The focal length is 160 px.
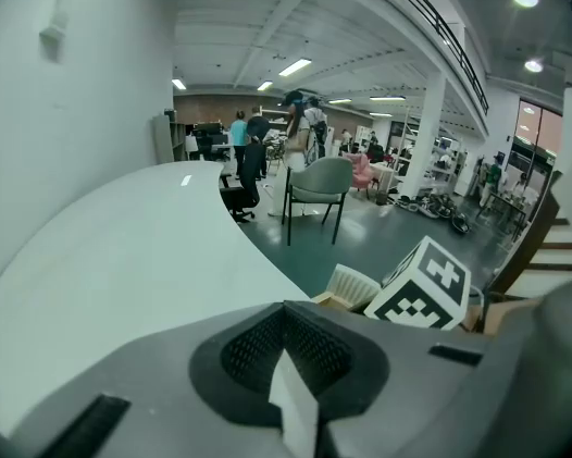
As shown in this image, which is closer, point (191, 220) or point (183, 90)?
point (191, 220)

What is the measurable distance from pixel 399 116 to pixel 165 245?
6932mm

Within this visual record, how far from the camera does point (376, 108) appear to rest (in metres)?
4.448

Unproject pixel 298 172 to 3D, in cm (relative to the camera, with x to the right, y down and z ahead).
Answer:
(8.9, -39.8, 111.1)

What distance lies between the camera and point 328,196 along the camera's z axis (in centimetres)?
127.2

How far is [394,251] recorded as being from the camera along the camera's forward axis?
152.4cm

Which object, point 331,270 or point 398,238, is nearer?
point 331,270

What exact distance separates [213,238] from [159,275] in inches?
3.97

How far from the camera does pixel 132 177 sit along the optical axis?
0.489 m

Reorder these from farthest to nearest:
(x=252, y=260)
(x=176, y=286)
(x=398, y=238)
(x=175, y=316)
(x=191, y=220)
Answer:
(x=398, y=238), (x=191, y=220), (x=252, y=260), (x=176, y=286), (x=175, y=316)

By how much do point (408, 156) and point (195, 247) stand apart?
4232 mm

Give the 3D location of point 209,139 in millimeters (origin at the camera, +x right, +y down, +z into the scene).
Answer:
(-1632, -1892, 3014)

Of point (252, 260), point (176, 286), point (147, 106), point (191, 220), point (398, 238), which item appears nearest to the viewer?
point (176, 286)

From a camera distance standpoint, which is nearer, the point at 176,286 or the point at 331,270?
the point at 176,286

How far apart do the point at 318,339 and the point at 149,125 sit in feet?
5.280

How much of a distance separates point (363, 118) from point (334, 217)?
528.4cm

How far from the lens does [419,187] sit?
8.172 feet

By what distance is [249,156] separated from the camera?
1.708 metres

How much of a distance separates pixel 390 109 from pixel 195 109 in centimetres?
667.6

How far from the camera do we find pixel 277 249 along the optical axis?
4.670 feet

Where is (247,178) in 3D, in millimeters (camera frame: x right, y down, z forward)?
(-431, -558, 1750)

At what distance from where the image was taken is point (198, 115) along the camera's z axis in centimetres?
442.8

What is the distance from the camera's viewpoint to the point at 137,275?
171mm
